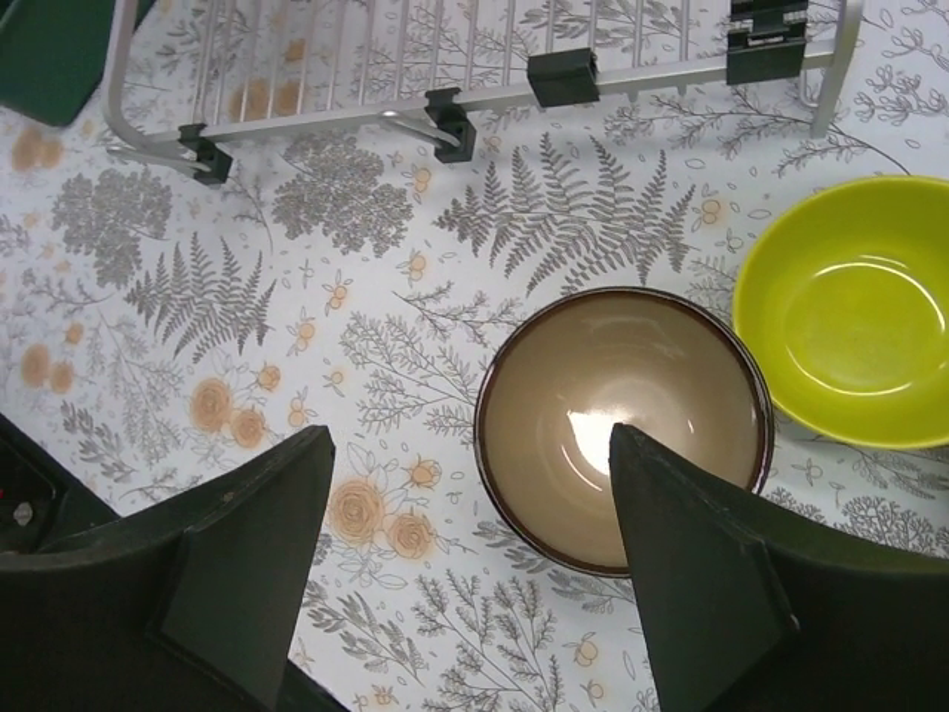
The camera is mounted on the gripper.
| finger-to-yellow bowl @ <841, 292> gap | 22.2 centimetres |
| required lateral move for the brown bowl @ <644, 359> | Right |
| forward fingertip travel left to the brown bowl @ <644, 359> | 8.5 centimetres |
